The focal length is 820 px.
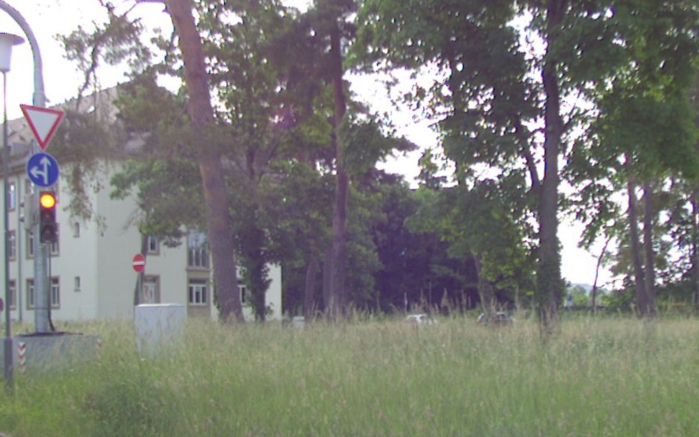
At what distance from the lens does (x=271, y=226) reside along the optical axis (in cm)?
2609

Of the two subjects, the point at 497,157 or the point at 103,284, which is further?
the point at 103,284

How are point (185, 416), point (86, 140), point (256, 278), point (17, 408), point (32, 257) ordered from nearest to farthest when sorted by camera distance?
point (185, 416) → point (17, 408) → point (86, 140) → point (256, 278) → point (32, 257)

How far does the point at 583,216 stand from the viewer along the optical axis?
22608mm

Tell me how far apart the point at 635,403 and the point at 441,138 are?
1857cm

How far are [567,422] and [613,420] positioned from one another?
37 centimetres

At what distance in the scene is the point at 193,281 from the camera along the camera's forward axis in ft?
192

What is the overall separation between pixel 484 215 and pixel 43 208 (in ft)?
142

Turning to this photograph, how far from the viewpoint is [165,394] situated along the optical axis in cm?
881

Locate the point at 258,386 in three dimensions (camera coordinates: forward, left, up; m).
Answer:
(7.70, 0.87, -1.56)

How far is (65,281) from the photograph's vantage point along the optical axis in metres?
54.6

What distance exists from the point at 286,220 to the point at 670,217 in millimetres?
30111

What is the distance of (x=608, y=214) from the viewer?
2138cm

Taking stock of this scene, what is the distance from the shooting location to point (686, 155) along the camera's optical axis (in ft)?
65.1

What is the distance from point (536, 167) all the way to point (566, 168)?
4.06ft

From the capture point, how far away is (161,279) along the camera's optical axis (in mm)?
56143

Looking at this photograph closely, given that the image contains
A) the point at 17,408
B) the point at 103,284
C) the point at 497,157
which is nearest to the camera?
the point at 17,408

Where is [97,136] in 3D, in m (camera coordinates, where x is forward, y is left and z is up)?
(18.31, 5.55, 1.75)

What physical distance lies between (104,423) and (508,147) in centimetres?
1468

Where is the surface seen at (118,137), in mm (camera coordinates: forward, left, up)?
(20922, 5830, 1960)

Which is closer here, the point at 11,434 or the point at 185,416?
the point at 185,416

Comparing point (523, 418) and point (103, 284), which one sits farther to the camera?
point (103, 284)

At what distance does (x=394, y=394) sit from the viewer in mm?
6577
